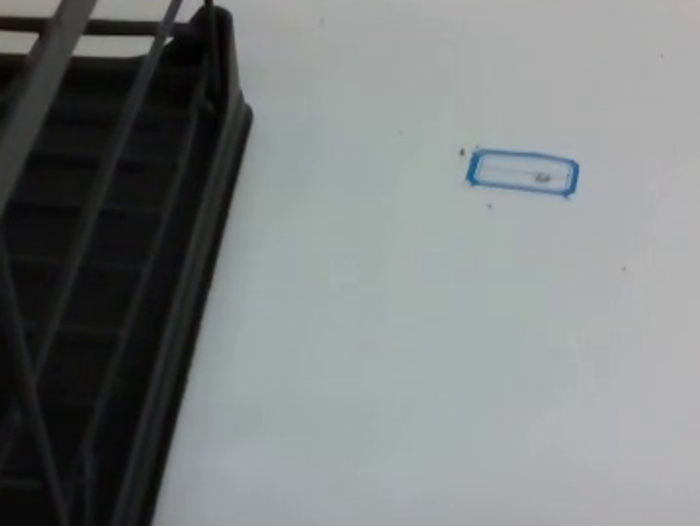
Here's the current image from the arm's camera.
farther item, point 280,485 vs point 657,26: point 657,26
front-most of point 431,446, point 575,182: point 431,446
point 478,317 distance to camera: 14 inches
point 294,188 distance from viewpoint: 15 inches
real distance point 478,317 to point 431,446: 2 inches
